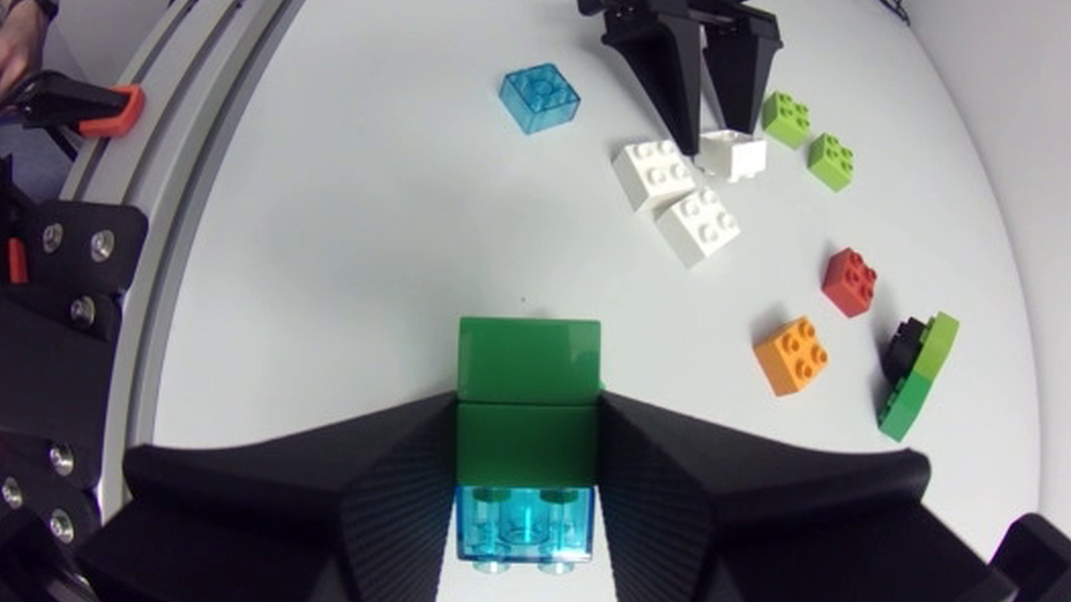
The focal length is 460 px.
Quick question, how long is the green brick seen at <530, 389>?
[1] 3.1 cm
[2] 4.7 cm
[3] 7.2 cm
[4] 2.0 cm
[1] 3.1 cm
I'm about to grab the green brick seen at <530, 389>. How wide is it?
1.8 cm.
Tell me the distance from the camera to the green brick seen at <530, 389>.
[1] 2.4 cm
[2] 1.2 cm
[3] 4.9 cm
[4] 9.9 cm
[4] 9.9 cm
